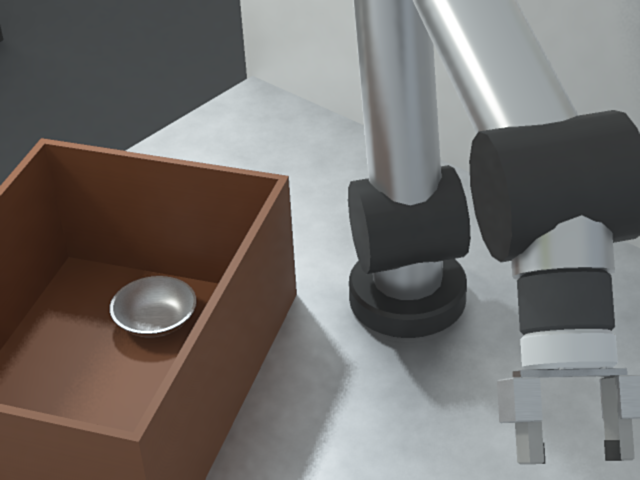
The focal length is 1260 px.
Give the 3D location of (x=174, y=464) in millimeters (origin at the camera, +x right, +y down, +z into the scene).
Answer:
(-134, 207, 1161)

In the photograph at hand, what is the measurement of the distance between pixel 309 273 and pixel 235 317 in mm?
247

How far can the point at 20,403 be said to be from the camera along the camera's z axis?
134.3 centimetres

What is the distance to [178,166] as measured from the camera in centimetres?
139.2

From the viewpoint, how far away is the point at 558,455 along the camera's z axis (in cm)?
125.9

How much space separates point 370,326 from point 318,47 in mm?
485

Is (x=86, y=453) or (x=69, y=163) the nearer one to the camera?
(x=86, y=453)

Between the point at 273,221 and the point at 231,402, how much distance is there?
0.196 metres

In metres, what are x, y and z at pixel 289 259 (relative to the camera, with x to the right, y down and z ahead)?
(-0.034, 0.022, 1.416)

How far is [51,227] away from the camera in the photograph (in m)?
1.481

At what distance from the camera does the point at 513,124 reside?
974 mm

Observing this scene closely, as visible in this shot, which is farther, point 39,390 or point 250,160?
point 250,160

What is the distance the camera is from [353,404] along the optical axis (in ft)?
4.350

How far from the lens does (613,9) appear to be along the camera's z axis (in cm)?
136.4

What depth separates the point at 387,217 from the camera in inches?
52.13

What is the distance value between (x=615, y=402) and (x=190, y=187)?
612 millimetres

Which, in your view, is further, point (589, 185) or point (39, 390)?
point (39, 390)
